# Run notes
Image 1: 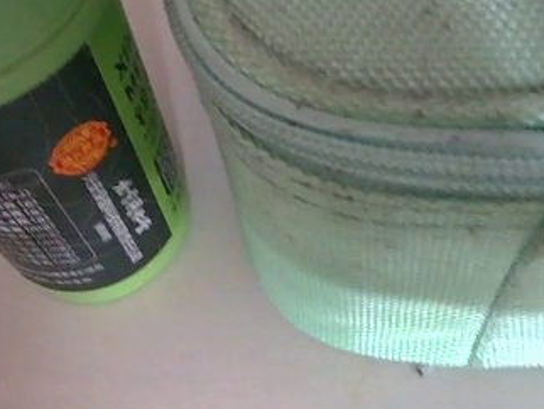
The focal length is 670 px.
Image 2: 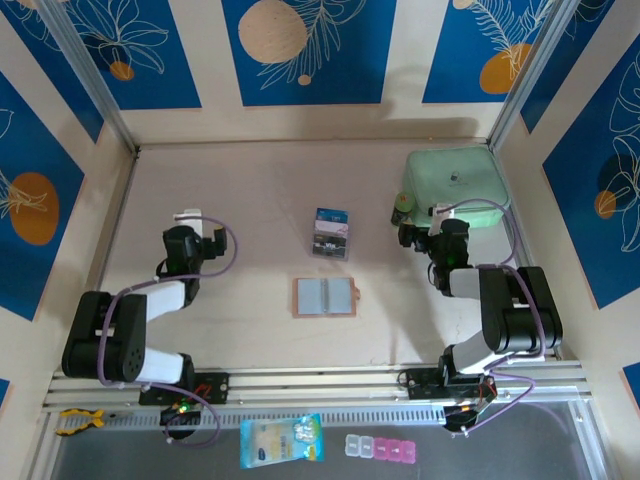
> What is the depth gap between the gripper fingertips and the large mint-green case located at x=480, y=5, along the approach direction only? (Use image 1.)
Approx. 17 millimetres.
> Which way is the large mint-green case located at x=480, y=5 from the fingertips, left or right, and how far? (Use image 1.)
Right: 33 millimetres.
